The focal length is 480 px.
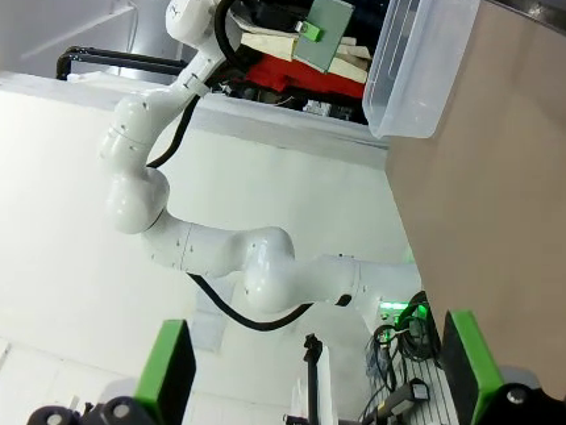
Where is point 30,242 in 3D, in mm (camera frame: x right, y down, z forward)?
(-1442, 183, 2456)

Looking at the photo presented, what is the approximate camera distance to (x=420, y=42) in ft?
2.222

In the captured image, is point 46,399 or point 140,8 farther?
point 140,8

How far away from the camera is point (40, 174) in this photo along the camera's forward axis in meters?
2.214

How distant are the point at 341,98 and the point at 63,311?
2.103 meters

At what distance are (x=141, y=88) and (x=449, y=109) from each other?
1.901 m

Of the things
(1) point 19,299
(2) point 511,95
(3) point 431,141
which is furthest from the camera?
(1) point 19,299

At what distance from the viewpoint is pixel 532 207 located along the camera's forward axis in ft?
1.517

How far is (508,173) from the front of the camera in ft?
1.720

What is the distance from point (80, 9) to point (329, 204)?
229.9 centimetres

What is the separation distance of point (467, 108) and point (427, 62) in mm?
99

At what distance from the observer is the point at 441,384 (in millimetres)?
839

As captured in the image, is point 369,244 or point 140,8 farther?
point 140,8

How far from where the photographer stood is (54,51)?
8.967ft

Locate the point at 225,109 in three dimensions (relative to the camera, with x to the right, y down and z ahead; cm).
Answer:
(-28.1, -49.5, 225.5)

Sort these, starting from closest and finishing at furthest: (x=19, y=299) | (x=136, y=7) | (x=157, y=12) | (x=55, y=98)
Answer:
(x=55, y=98) < (x=19, y=299) < (x=136, y=7) < (x=157, y=12)

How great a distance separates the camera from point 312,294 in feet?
3.375

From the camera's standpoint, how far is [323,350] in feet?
5.022

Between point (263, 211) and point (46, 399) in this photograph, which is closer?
point (263, 211)

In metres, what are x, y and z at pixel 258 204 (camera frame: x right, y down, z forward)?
(-0.111, -0.035, 2.162)

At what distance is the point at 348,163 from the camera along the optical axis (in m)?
2.068

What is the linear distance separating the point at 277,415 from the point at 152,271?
1356 millimetres

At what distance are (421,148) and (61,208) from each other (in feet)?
6.734
